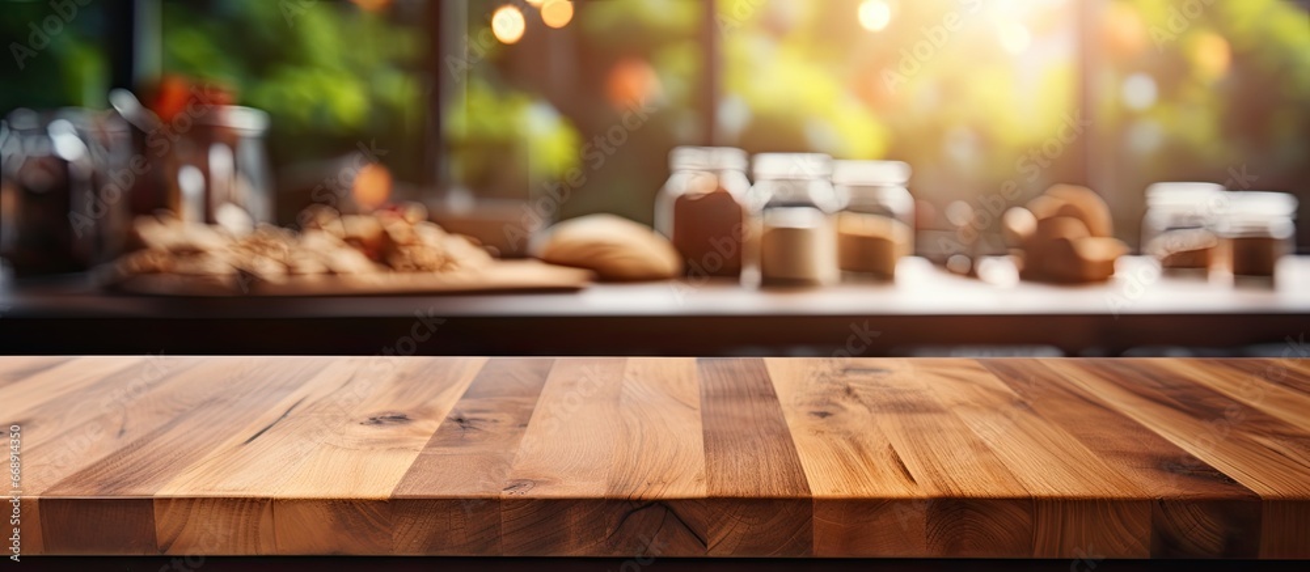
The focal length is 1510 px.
The wooden cutting board @ (x=376, y=280) is how far from the camera, in feet? Tell me briefly. -> I'd estimate 4.6 feet.
Before I go further, how long is the wooden cutting board @ (x=376, y=280), in feet? Tell me briefly. -> Maybe 1.4 feet.
Can the hand, opened 0.6 feet, get around the glass jar @ (x=794, y=220)? Write 1 for yes and 0 for no. -> 1
What would the glass jar @ (x=794, y=220) measure tip to tip, in feet? Tell me briefly. -> It's 0.4 feet long.
